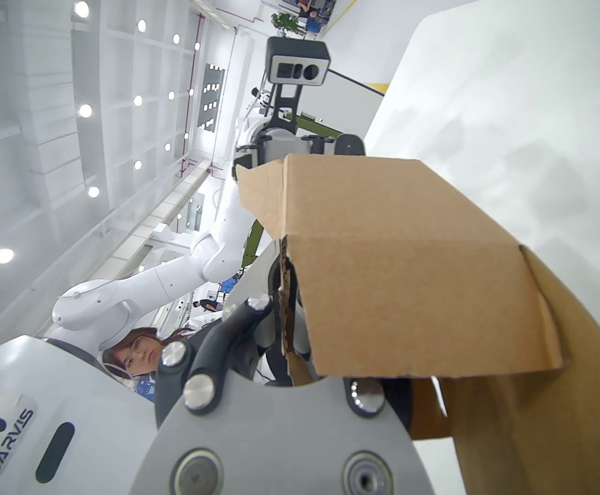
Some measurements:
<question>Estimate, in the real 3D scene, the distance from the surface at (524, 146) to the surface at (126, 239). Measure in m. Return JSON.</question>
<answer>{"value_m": 6.396}</answer>
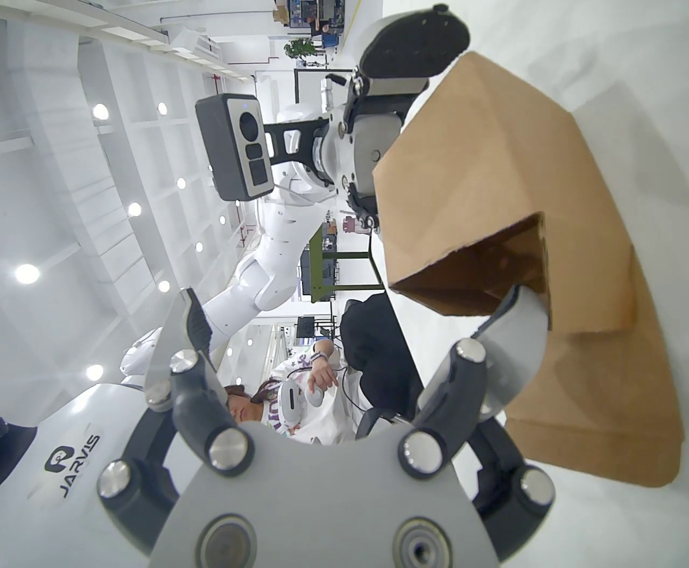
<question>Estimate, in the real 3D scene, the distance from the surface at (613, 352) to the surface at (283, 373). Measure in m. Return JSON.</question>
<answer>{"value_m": 1.057}</answer>
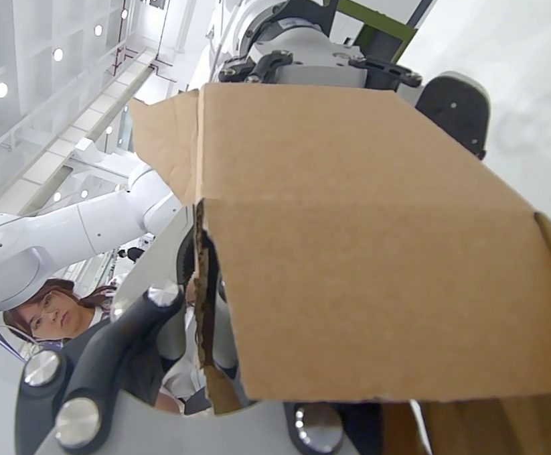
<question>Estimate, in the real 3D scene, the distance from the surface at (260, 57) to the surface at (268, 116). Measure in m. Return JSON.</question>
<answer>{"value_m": 0.109}</answer>
